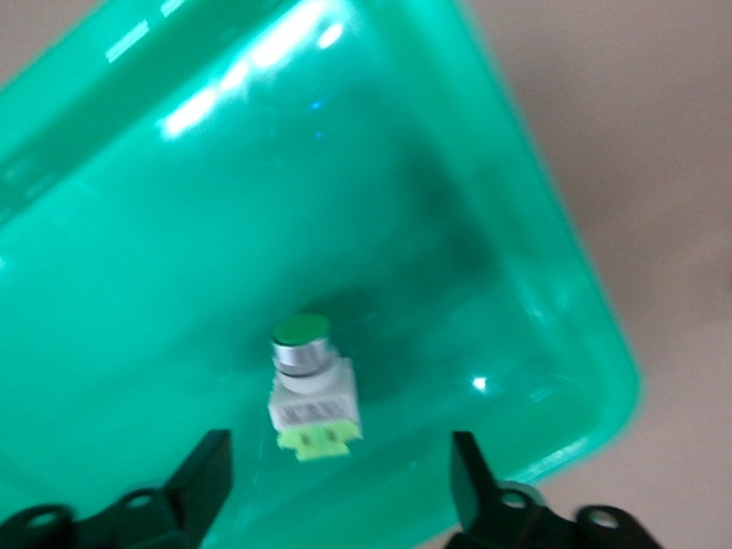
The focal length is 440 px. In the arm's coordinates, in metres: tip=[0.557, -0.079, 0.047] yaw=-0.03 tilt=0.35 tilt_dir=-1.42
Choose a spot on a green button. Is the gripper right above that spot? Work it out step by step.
Green button: pixel (311, 389)
Where the gripper would land: (341, 407)
Error right in the image ≈ -0.012 m
Error up in the image ≈ 0.007 m
Image right, in the arm's axes = (cos(yaw), sin(yaw)) = (cos(-0.03), sin(-0.03)) = (1.000, -0.030)
Image up, in the arm's axes = (-sin(yaw), cos(yaw)) = (0.030, 1.000)
Move = error right · image right + error up · image up = -0.012 · (1.000, -0.030) + 0.007 · (0.030, 1.000) = (-0.012, 0.007) m
Goal = tip + move = (0.557, -0.079) + (-0.012, 0.007) = (0.545, -0.072) m
Length of the move = √((-0.012)² + 0.007²) = 0.014 m
Lined up (within 0.02 m)? 0.014 < 0.02, so yes
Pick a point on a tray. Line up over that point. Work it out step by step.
Tray: pixel (137, 229)
Where the gripper would land: (341, 407)
Error right in the image ≈ -0.078 m
Error up in the image ≈ 0.071 m
Image right, in the arm's axes = (cos(yaw), sin(yaw)) = (cos(-0.03), sin(-0.03)) = (1.000, -0.030)
Image up, in the arm's axes = (-sin(yaw), cos(yaw)) = (0.030, 1.000)
Move = error right · image right + error up · image up = -0.078 · (1.000, -0.030) + 0.071 · (0.030, 1.000) = (-0.076, 0.073) m
Goal = tip + move = (0.557, -0.079) + (-0.076, 0.073) = (0.481, -0.006) m
Length of the move = √((-0.076)² + 0.073²) = 0.105 m
Lined up before moving (within 0.02 m)? 0.105 ≥ 0.02, so no
